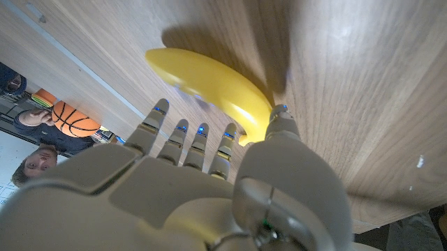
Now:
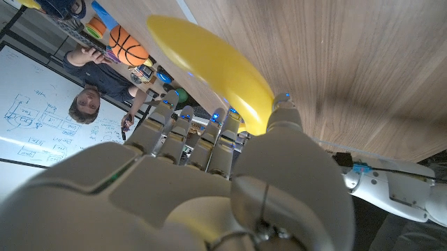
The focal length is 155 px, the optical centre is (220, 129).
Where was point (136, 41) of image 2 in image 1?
[83, 114]
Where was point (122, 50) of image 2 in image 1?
[66, 124]
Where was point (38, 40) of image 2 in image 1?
out of view
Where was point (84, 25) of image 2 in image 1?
[31, 95]
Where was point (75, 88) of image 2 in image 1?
[28, 148]
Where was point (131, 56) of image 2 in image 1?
[77, 129]
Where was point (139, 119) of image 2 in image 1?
hidden
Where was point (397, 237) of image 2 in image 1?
out of view
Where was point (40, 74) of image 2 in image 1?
out of view
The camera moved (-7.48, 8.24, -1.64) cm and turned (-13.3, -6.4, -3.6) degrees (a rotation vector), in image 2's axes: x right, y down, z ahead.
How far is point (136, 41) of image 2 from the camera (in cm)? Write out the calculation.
In image 1: (83, 114)
Lens distortion: small, but non-square pixels can throw off triangulation
Depth ≈ 47.3 cm
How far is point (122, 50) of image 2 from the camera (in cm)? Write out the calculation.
In image 1: (66, 124)
Lens distortion: small, but non-square pixels can throw off triangulation
Depth ≈ 47.0 cm
